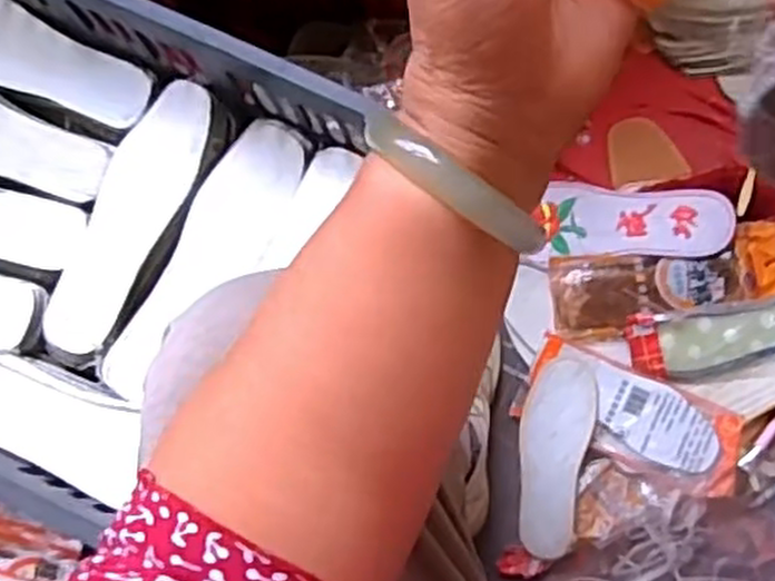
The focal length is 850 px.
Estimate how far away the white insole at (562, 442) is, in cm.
79.1
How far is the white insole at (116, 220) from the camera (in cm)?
65.5
